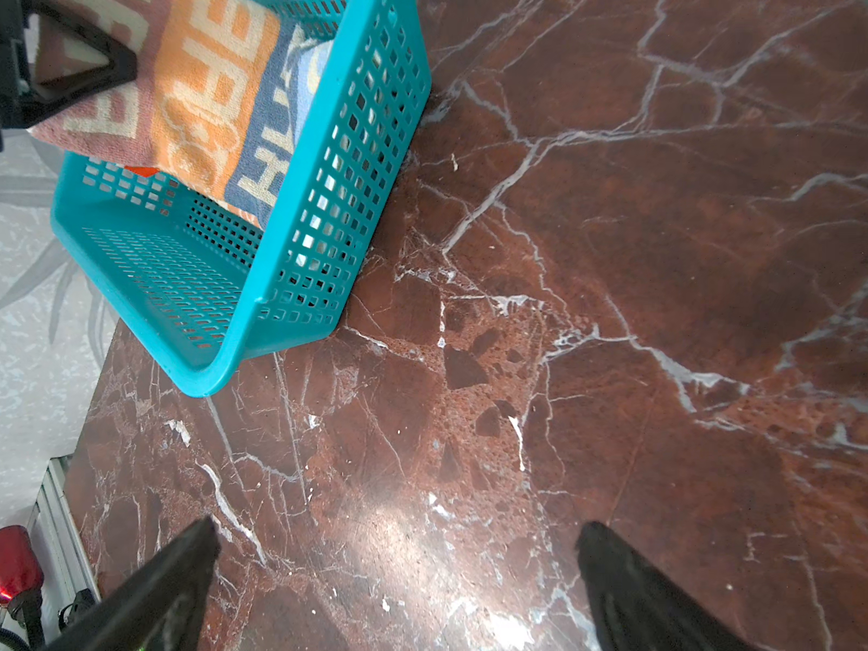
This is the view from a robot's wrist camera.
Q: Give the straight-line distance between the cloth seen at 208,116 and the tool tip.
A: ~29.2 centimetres.
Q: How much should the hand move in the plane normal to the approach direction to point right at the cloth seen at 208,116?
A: Left 13.0 centimetres; up 9.6 centimetres.
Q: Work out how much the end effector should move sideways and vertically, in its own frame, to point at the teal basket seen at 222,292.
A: Left 13.9 centimetres; down 2.7 centimetres.
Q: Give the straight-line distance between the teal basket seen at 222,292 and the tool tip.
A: ~27.0 centimetres.
